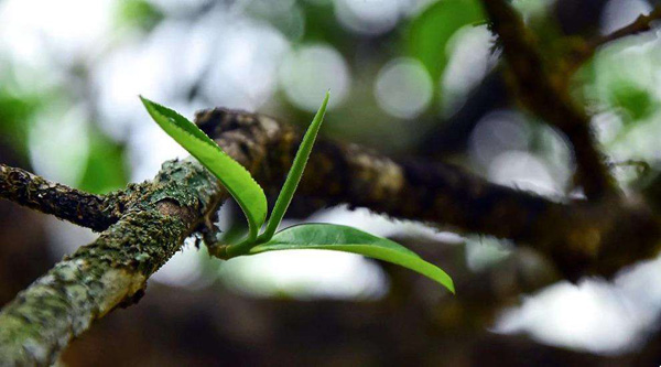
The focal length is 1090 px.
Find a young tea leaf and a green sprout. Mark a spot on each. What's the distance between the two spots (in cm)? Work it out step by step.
Young tea leaf: at (353, 246), depth ≈ 21.4 cm
Green sprout: at (259, 203), depth ≈ 21.3 cm
Difference in the image plane ≈ 2.0 cm
Depth difference = 21.4 − 21.3 = 0.1 cm
Straight-line distance = √(difference in the image plane² + depth difference²) = √(2.0² + 0.1²) = 2.0 cm
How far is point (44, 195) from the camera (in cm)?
19.9
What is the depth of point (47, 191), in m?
0.199
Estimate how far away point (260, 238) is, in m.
0.216
